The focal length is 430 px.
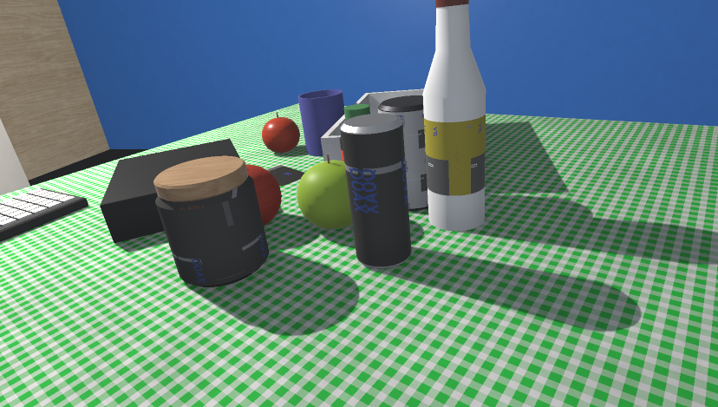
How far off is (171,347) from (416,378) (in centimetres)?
18.8

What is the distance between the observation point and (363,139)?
34.7 centimetres

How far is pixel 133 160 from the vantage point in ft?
2.151

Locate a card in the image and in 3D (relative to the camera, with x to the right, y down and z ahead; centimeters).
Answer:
(285, 174), at (-11.3, -4.4, 66.8)

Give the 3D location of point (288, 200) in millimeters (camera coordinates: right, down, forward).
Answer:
(-93, -4, 574)

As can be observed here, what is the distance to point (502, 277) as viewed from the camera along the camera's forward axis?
1.208 feet

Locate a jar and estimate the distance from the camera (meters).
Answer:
[212,220], 0.372 meters

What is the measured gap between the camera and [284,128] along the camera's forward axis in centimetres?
74.6

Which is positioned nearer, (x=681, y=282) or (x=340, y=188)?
(x=681, y=282)

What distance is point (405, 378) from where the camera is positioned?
280 mm

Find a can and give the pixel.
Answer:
[377,188]

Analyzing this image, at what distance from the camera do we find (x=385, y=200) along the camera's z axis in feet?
1.206

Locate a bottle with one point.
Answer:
[454,122]

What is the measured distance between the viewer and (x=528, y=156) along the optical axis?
628 millimetres

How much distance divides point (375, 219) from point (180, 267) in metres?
0.184

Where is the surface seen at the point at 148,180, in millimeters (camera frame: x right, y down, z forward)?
(-270, -30, 558)

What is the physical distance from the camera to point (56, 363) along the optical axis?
33.1 cm

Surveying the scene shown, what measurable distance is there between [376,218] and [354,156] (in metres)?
0.057

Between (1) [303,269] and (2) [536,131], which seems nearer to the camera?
(1) [303,269]

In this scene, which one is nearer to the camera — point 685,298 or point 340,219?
point 685,298

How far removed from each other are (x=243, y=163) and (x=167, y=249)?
161mm
